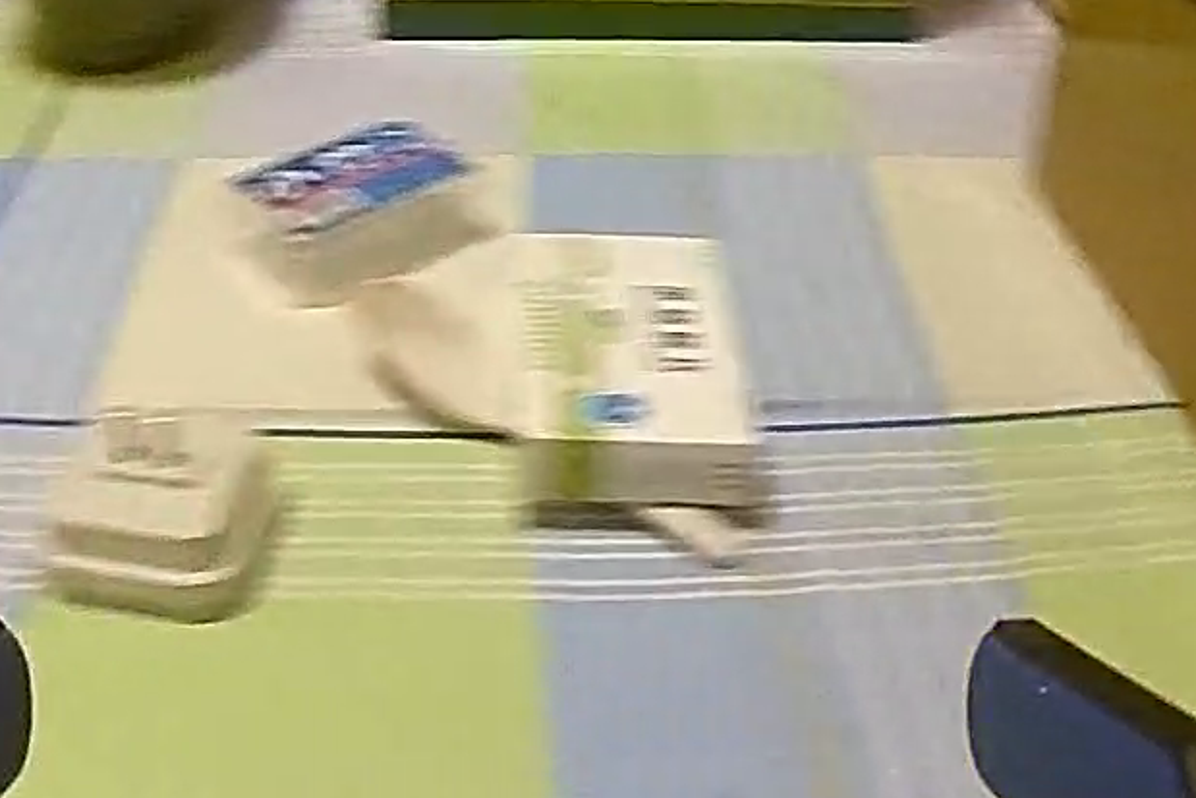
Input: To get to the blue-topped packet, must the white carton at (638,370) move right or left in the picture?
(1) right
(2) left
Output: (2) left
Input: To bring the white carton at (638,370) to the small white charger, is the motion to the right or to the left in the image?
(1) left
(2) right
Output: (1) left
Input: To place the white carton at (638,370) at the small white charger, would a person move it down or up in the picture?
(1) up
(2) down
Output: (2) down
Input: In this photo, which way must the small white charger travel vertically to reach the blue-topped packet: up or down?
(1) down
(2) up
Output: (2) up
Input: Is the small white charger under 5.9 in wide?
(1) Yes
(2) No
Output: (1) Yes
